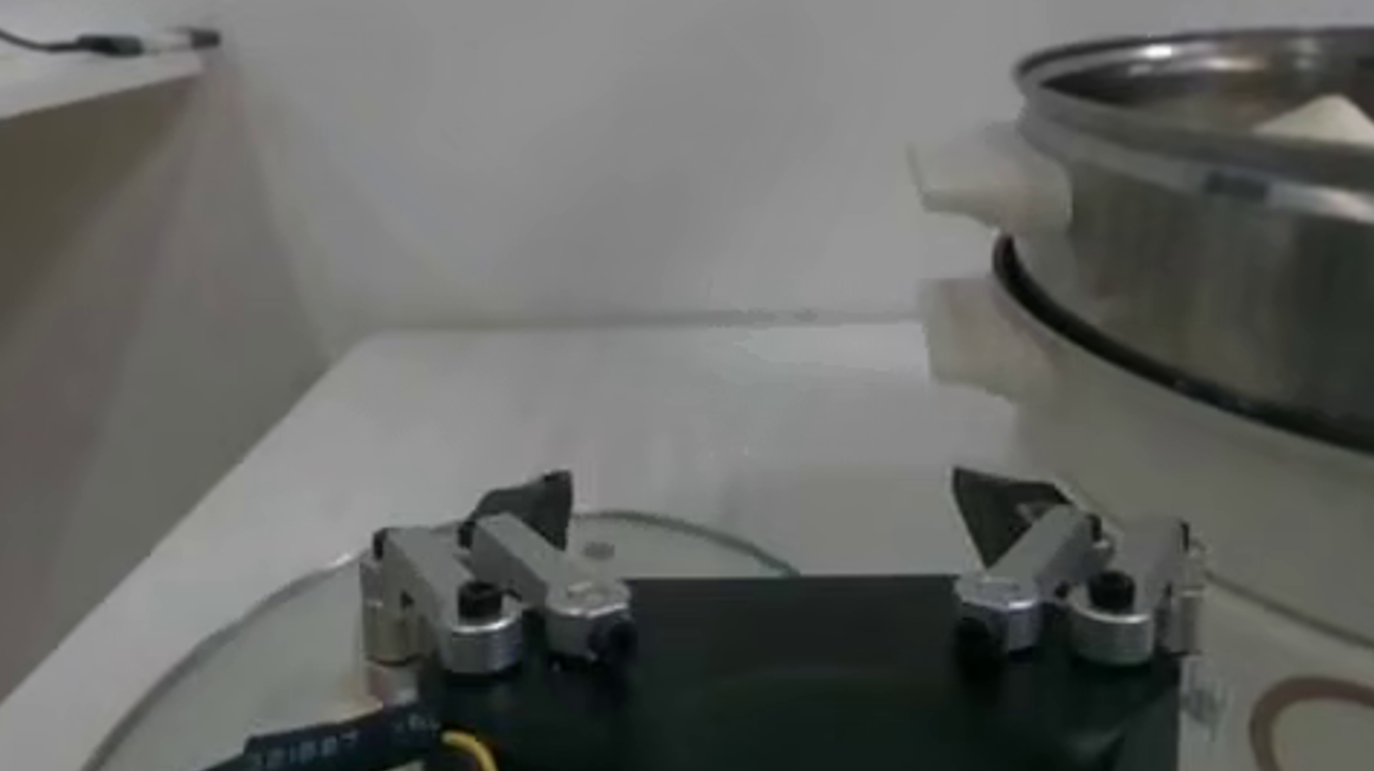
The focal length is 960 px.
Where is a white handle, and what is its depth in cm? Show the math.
Position in the image: (987, 178)
Edges: (919, 194), (1065, 172)
Size in the image = sqrt((1065 - 919)^2 + (194 - 172)^2) = 148 px
True size: about 4.5 cm
Distance = focal length * true size / size in the image = 960 * 4.5 / 148 = 29.2 cm
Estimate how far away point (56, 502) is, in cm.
83.0
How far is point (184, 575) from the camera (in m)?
0.457
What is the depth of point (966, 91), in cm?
66.0
